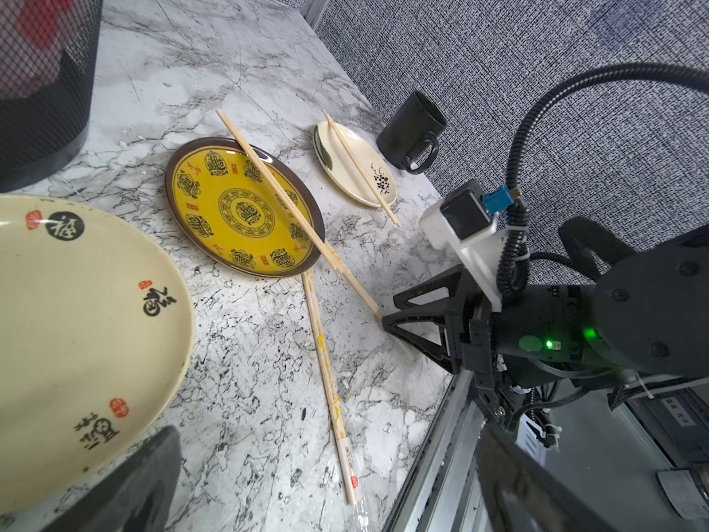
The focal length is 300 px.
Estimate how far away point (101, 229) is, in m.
0.187
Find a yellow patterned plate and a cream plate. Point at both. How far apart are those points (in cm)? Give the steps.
Yellow patterned plate: at (231, 215), depth: about 26.4 cm
Cream plate: at (43, 318), depth: about 15.8 cm
Difference in the image plane: about 9.8 cm
Depth difference = 26.4 - 15.8 = 10.6 cm
Straight-line distance = sqrt(difference in the image plane^2 + depth difference^2) = sqrt(9.8^2 + 10.6^2) = 14.4 cm
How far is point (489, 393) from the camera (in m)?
0.342
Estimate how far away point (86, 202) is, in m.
0.203
